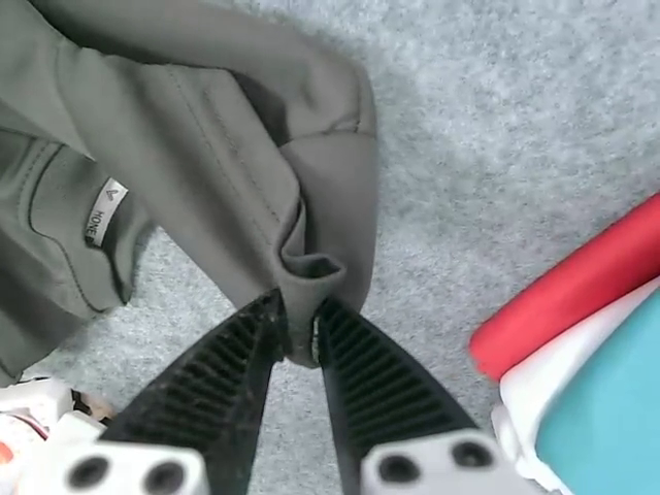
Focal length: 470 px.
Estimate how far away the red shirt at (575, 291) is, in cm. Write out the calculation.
True size ≈ 2.2 cm
Opposite edges: (557, 265), (592, 314)
Size in pixels = √((592 - 557)² + (314 - 265)²) = 60 px
Distance = focal length · true size / size in pixels = 470 · 2.2 / 60 = 17.2 cm
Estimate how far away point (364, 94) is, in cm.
16.0
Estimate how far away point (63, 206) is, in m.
0.189
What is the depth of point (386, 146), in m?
0.172
